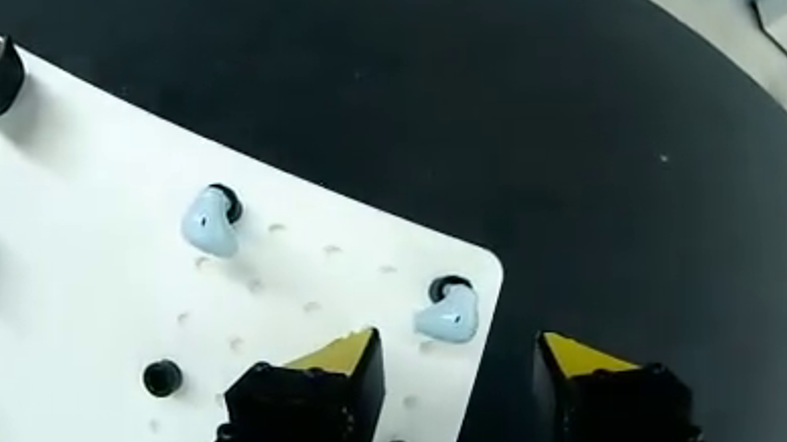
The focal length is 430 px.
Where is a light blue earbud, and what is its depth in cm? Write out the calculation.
Location: (447, 313)
Endpoints: (420, 311), (477, 311)
Apparent size = 477 - 420 = 57 px
Physical size ≈ 1.5 cm
Depth = focal length * physical size / apparent size = 430 * 1.5 / 57 = 11.3 cm
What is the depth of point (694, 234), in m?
0.206
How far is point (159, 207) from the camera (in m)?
0.117
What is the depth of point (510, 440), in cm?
14.2
